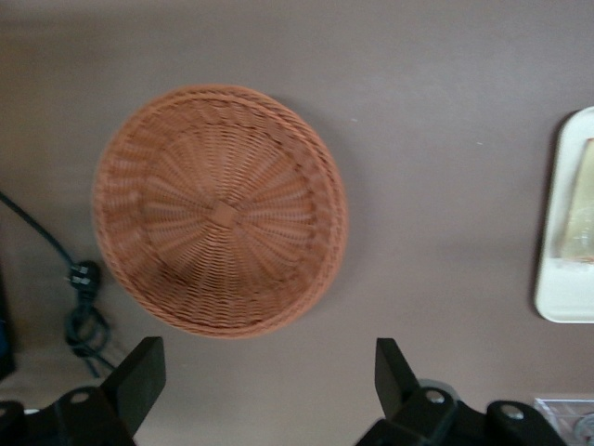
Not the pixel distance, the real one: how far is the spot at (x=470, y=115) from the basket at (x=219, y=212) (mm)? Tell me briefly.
Close to 320 mm.
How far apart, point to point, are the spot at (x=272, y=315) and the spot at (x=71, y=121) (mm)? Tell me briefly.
Close to 345 mm.
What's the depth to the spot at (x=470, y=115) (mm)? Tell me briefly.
It's roughly 418 mm from the lens.
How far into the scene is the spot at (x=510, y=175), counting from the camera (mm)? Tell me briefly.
Close to 432 mm.
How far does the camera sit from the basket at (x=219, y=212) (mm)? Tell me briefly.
Close to 448 mm.
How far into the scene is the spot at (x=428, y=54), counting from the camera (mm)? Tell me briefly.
405 mm.
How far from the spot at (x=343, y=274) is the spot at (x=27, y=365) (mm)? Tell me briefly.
Close to 490 mm.
